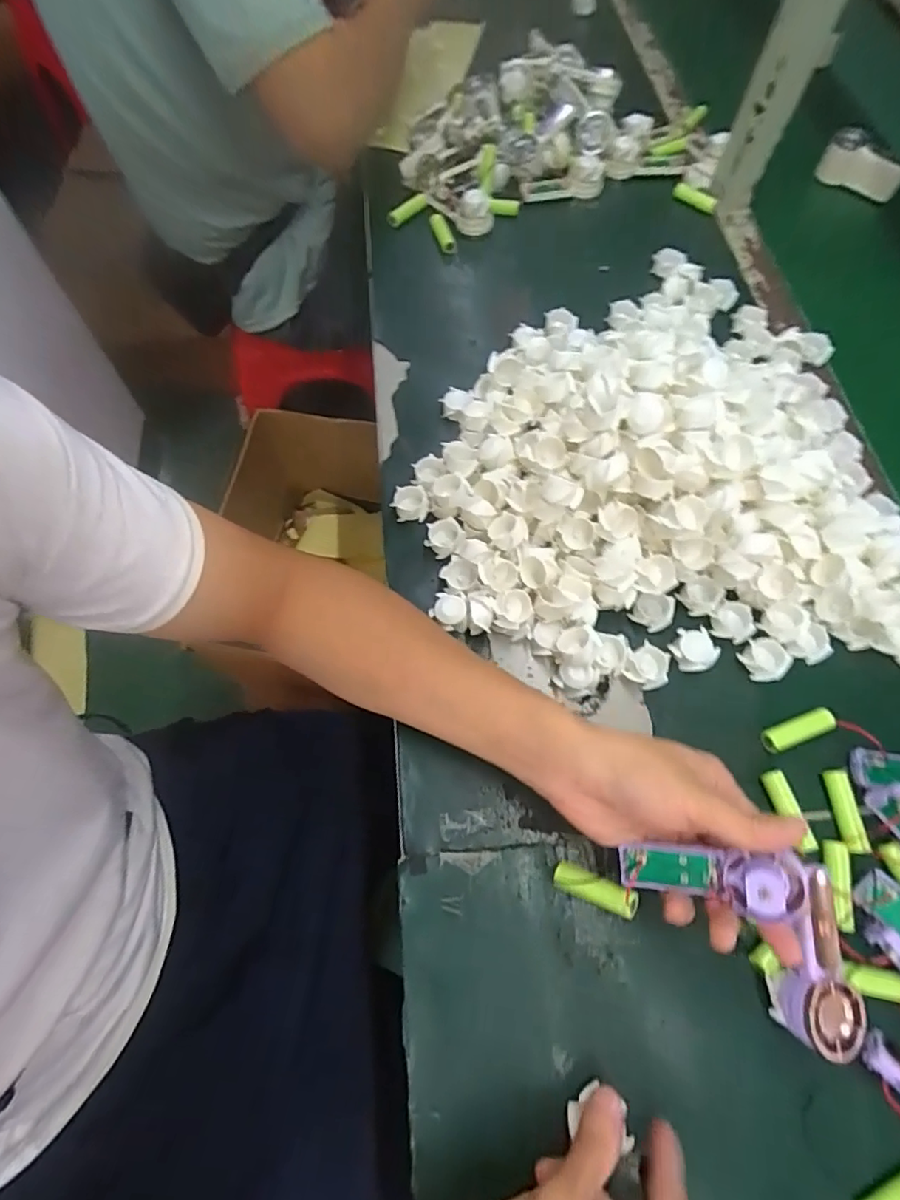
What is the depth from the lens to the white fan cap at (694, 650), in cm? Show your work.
Opposite edges: (668, 649), (720, 649)
Actual size across the line of sight ≈ 3.9 cm
Apparent size = 720 - 668 = 52 px
Focal length ≈ 560 px
Distance from the camera = focal length * actual size / apparent size = 560 * 3.9 / 52 = 42.0 cm
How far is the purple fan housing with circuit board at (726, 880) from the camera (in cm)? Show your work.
Opposite edges: (620, 873), (808, 891)
Actual size across the line of sight ≈ 10.4 cm
Apparent size = sqrt((808 - 620)^2 + (891 - 873)^2) = 189 px
Distance from the camera = focal length * actual size / apparent size = 560 * 10.4 / 189 = 30.8 cm
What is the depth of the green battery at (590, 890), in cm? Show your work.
Opposite edges: (553, 871), (637, 909)
Actual size across the line of sight ≈ 5.6 cm
Apparent size = sqrt((637 - 553)^2 + (909 - 871)^2) = 92 px
Distance from the camera = focal length * actual size / apparent size = 560 * 5.6 / 92 = 34.1 cm
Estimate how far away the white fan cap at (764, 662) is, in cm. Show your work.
Opposite edges: (748, 641), (783, 677)
Actual size across the line of sight ≈ 3.7 cm
Apparent size = sqrt((783 - 748)^2 + (677 - 641)^2) = 50 px
Distance from the camera = focal length * actual size / apparent size = 560 * 3.7 / 50 = 41.4 cm
